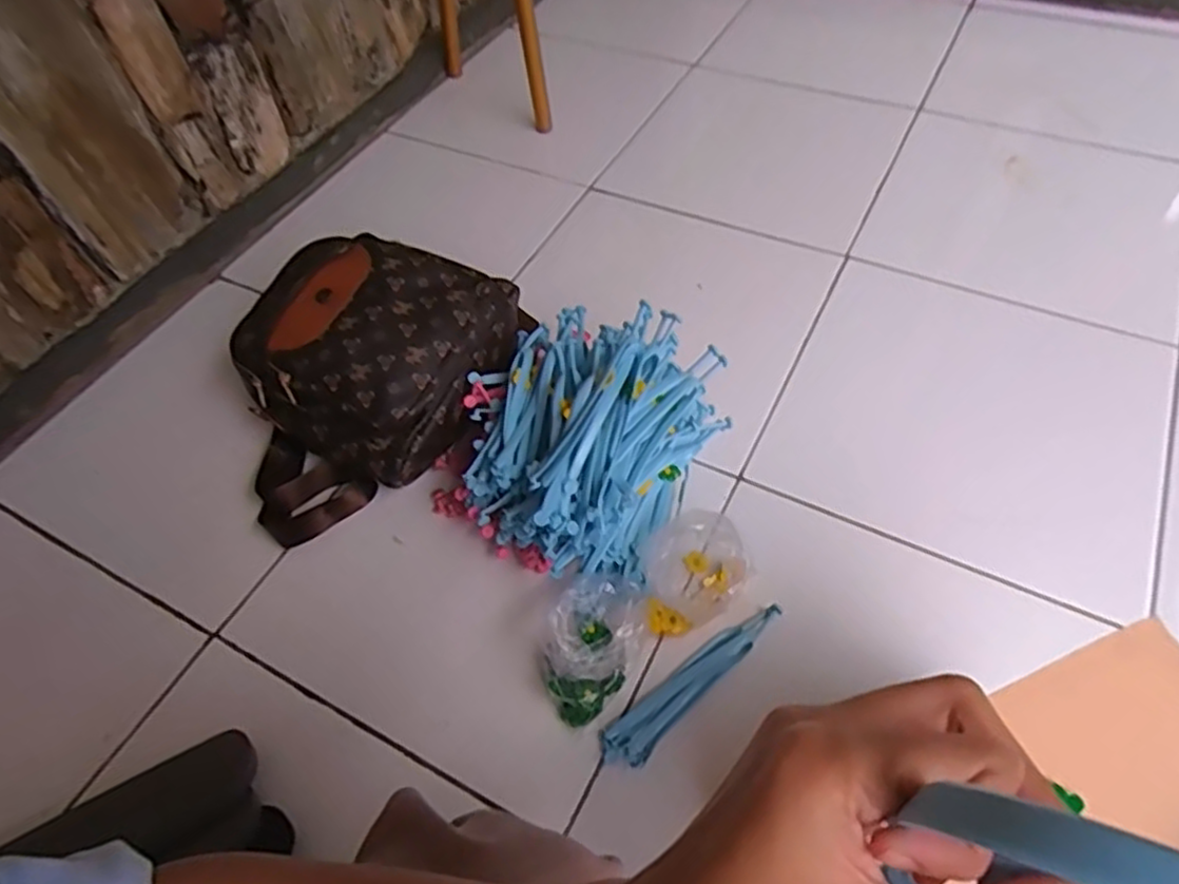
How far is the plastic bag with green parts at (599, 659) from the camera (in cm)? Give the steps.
Edges: (605, 574), (577, 728)
Physical span ≈ 14.2 cm
Span in pixels = sqrt((605 - 577)^2 + (728 - 574)^2) = 157 px
Focal length ≈ 730 px
Distance = focal length * physical span / span in pixels = 730 * 14.2 / 157 = 66.0 cm
